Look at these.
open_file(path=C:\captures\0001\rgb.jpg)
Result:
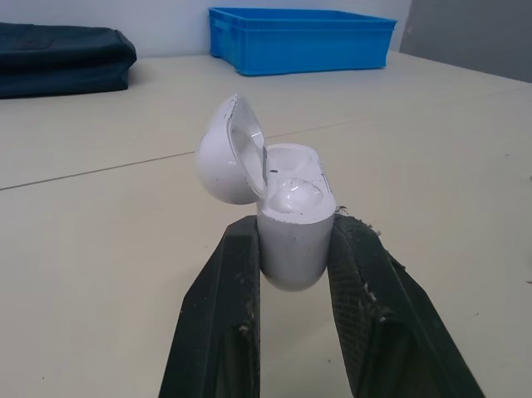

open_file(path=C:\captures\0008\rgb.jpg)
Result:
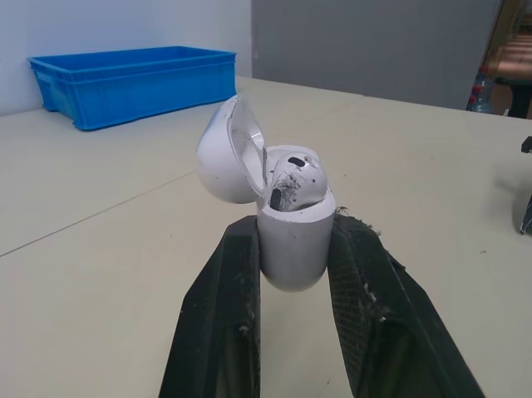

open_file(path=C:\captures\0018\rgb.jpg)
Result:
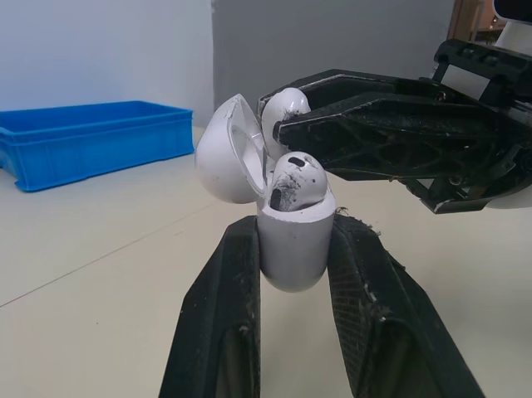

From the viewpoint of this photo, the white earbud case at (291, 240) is 0.08 metres away.
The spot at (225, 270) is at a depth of 0.07 metres.
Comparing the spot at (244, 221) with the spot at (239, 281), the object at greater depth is the spot at (244, 221).
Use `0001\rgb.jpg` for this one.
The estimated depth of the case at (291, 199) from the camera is 0.08 metres.
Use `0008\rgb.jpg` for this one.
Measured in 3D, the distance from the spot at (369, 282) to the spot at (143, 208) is 0.25 metres.
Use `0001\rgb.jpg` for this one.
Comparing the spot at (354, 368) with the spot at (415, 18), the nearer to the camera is the spot at (354, 368).
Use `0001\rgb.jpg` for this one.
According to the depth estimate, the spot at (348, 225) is 0.08 metres from the camera.
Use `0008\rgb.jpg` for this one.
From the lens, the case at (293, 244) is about 0.08 metres away.
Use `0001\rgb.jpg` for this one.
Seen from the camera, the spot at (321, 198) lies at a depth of 0.08 metres.
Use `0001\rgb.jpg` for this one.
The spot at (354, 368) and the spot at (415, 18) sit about 0.98 metres from each other.
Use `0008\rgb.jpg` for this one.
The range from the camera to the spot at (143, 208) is 0.28 metres.
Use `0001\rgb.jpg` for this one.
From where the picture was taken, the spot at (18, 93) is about 0.37 metres away.
